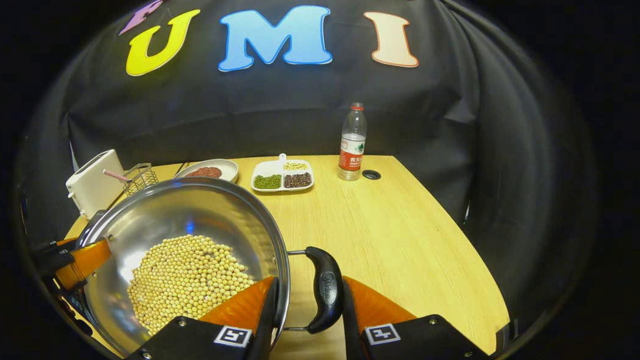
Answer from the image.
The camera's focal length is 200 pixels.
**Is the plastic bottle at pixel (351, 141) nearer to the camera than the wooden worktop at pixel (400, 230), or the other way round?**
The wooden worktop is in front.

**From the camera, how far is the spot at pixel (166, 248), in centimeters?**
Depth: 17.5 centimeters.

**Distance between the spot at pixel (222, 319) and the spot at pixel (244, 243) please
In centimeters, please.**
Roughly 12.9 centimeters.

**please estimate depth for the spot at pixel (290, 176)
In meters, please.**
It's about 0.487 meters away.

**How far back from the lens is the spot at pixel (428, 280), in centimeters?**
Roughly 23.6 centimeters.

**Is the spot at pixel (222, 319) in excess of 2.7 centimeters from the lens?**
yes

